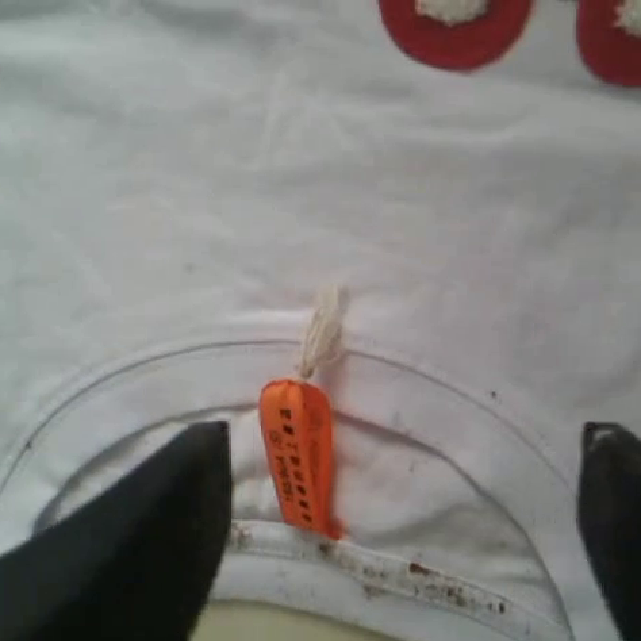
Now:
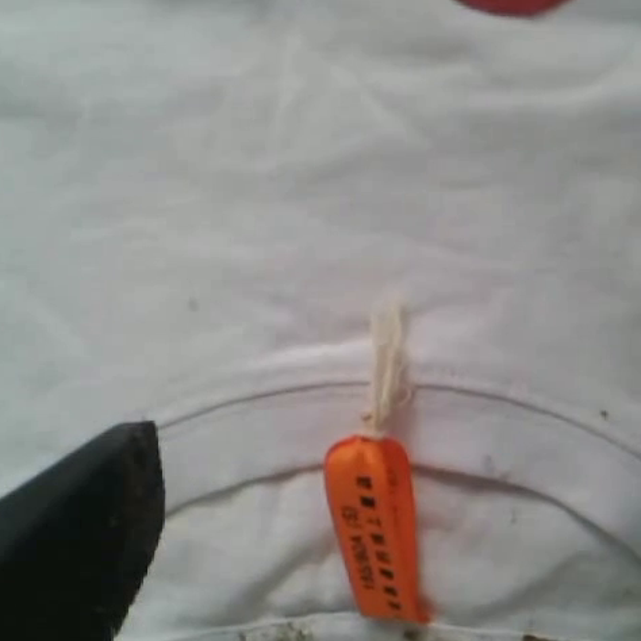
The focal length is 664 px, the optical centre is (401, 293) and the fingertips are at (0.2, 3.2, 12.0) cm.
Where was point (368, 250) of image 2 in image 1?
[321, 241]
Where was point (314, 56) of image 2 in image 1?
[296, 87]
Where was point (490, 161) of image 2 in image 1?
[420, 183]
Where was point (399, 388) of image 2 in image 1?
[328, 350]
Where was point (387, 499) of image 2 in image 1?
[303, 430]
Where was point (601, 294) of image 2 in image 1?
[498, 298]
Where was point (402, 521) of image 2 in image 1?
[320, 453]
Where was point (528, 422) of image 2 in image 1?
[431, 392]
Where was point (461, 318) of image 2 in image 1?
[388, 303]
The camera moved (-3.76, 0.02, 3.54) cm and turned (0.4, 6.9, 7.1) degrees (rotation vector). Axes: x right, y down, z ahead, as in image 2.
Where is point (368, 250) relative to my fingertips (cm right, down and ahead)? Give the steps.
Match in image 1: (321, 241)
Lens distortion: small
Corrected for the turn = (321, 241) rotated by (-0.4, -6.9, -7.1) degrees = (233, 260)
Disparity in x = 233 − 368 = -135 px
Pixels from centre = 233 − 401 = -168 px
Depth = (focal length × move right − pixels from centre × move ahead) ÷ disparity = (664 × (-3.76) − (-168) × 3.54) ÷ (-135) = (-2496.64 − (-594.72)) ÷ (-135) = -1901.92 ÷ (-135) = 14.1 cm
Right of the camera = (x − centre x) × depth ÷ focal length = (368 − 401) × 14.1 ÷ 664 = -0.7 cm
Down from the camera = (y − centre y) × depth ÷ focal length = (250 − 293) × 14.1 ÷ 664 = -0.9 cm
From the fingertips = (right, down, depth) − fingertips = (-0.7, -0.9, 14.1) − (0.2, 3.2, 12.0) = (-0.9, -4.1, 2.1) cm
Would the fingertips close on that exact spot? no
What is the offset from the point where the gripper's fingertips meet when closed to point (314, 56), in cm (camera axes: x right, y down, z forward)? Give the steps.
Match in image 1: (296, 87)
Lens distortion: small
Corrected for the turn = (296, 87) rotated by (-0.4, -6.9, -7.1) degrees = (187, 106)
Disparity in x = 187 − 314 = -127 px
Pixels from centre = 187 − 401 = -214 px
Depth = (focal length × move right − pixels from centre × move ahead) ÷ disparity = (664 × (-3.76) − (-214) × 3.54) ÷ (-127) = (-2496.64 − (-757.56)) ÷ (-127) = -1739.08 ÷ (-127) = 13.7 cm
Right of the camera = (x − centre x) × depth ÷ focal length = (314 − 401) × 13.7 ÷ 664 = -1.8 cm
Down from the camera = (y − centre y) × depth ÷ focal length = (56 − 293) × 13.7 ÷ 664 = -4.9 cm
From the fingertips = (right, down, depth) − fingertips = (-1.8, -4.9, 13.7) − (0.2, 3.2, 12.0) = (-2.0, -8.1, 1.7) cm
Would the fingertips close on that exact spot? no
